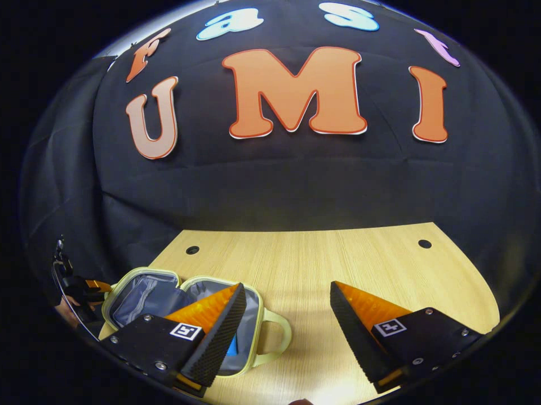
Of the wooden table at (x=315, y=259) and the small suitcase at (x=146, y=289), nearest the camera position is the small suitcase.
The camera is separated from the surface at (x=421, y=202) by 50.1 centimeters.
Straight-line distance, the wooden table at (x=315, y=259) to the small suitcase at (x=146, y=289): 48.0 centimeters.
